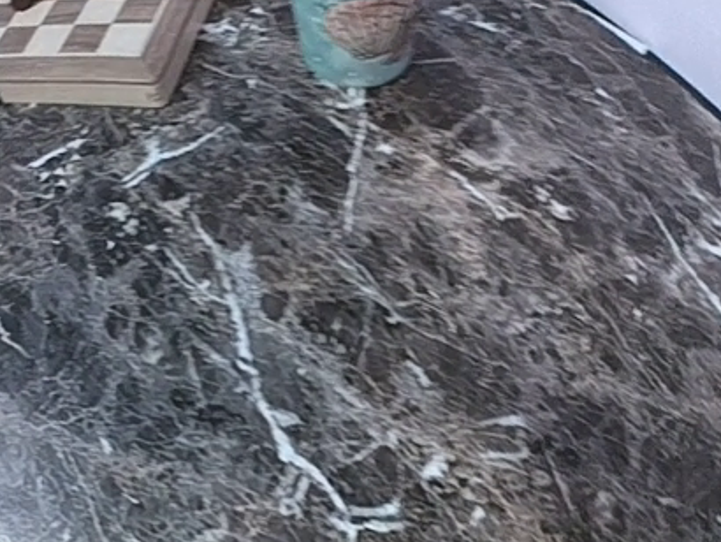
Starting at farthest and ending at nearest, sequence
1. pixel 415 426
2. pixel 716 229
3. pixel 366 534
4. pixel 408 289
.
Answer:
pixel 716 229, pixel 408 289, pixel 415 426, pixel 366 534

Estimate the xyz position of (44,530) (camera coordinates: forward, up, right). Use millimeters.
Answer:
(246, -127, -151)

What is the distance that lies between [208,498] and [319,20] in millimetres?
263

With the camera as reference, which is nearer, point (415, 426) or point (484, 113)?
point (415, 426)

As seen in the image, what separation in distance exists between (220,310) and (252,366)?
0.04 metres

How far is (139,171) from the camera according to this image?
0.34m

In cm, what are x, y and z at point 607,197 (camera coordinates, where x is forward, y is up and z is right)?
(34.6, 4.4, 15.1)

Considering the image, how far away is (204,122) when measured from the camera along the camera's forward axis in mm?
359

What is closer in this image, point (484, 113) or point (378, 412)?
point (378, 412)

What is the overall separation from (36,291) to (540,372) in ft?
0.91

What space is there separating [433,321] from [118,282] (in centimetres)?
16.9

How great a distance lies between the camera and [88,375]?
0.28 meters

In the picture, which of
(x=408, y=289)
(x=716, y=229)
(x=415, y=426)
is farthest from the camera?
(x=716, y=229)

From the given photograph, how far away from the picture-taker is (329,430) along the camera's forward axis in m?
0.28

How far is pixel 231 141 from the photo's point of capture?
0.35m

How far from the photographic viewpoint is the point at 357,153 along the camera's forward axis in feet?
1.15

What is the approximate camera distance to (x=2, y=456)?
0.855 feet

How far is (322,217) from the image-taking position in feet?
1.09

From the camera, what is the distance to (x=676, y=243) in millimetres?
335

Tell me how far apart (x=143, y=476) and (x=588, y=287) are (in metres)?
0.25

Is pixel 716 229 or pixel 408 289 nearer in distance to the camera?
pixel 408 289

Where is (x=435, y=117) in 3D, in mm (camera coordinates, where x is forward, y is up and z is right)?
(367, 95, 48)

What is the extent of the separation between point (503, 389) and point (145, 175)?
0.24m
